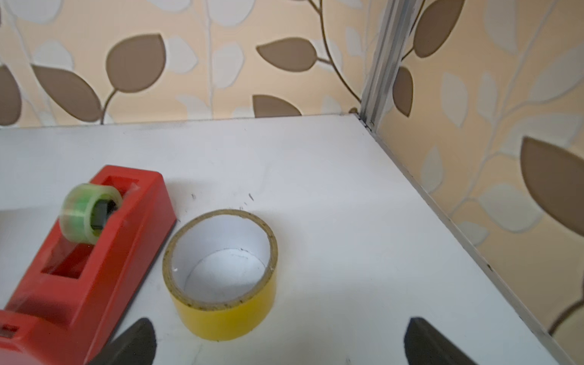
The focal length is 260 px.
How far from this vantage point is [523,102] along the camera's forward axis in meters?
0.271

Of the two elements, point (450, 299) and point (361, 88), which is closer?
point (450, 299)

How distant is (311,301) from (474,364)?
0.166m

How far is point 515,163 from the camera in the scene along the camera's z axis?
0.281 meters

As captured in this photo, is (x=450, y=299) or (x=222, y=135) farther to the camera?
(x=222, y=135)

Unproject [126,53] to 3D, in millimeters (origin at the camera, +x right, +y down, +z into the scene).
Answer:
(-266, -193, 399)

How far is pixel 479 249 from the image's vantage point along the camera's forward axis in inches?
12.68

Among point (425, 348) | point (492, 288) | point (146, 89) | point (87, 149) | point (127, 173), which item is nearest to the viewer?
point (425, 348)

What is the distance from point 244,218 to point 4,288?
8.42 inches

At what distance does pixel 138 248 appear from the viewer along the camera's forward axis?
211 millimetres

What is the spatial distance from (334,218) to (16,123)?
0.551 metres

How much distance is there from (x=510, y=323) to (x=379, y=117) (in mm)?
380

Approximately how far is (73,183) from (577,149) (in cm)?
52.8

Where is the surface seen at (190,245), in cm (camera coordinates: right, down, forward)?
(-9.1, 5.3, 22.2)

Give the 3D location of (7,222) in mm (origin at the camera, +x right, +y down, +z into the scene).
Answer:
(-304, 41, 258)

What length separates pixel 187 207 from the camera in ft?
0.965

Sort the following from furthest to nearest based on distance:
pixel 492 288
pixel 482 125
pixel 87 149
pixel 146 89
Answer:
pixel 146 89, pixel 87 149, pixel 482 125, pixel 492 288

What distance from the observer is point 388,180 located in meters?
0.363

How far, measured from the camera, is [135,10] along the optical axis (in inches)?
14.58

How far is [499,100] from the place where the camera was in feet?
0.965

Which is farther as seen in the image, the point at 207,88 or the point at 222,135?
the point at 207,88

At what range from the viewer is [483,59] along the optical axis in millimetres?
308

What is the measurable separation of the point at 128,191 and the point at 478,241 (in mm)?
391
